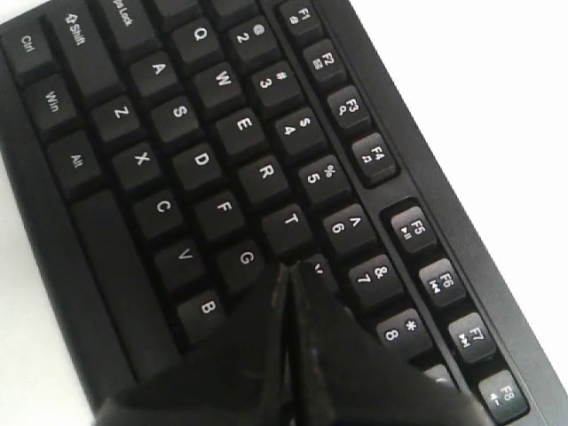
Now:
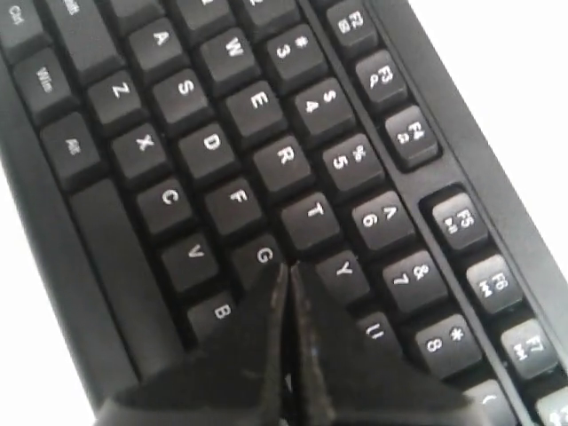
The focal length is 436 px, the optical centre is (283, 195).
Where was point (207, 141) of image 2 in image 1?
[197, 158]
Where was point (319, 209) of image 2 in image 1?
[294, 219]
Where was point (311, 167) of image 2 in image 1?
[288, 182]
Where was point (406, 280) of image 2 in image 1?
[368, 280]
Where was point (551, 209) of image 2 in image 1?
[492, 222]
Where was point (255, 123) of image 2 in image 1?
[240, 144]
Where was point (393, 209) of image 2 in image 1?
[358, 218]
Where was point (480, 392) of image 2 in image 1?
[432, 375]
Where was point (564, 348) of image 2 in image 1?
[500, 338]
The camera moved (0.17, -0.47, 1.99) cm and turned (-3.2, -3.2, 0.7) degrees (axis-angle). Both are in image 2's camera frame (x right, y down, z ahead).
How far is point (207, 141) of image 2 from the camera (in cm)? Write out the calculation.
Match in image 1: (197, 158)
Lens distortion: small
With the camera's turn undone = (197, 158) rotated by (3.2, 3.2, -0.7) degrees = (221, 135)
Shift in x = 221 − 207 = 14 px
Pixels from centre = 221 − 283 = -62 px
Depth = (focal length × move right − pixels from centre × move ahead) / shift = (436 × 0.17 − (-62) × 1.99) / 14 = (74.12 − (-123.38)) / 14 = 197.5 / 14 = 14.1 cm
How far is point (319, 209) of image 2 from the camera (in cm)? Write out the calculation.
Match in image 1: (294, 219)
Lens distortion: small
With the camera's turn undone = (294, 219) rotated by (3.2, 3.2, -0.7) degrees = (319, 194)
Shift in y = 194 − 209 = -15 px
Pixels from centre = 194 − 195 = -1 px
Depth = (focal length × move down − pixels from centre × move ahead) / shift = (436 × (-0.47) − (-1) × 1.99) / (-15) = (-204.92 − (-1.99)) / (-15) = -202.93 / (-15) = 13.5 cm
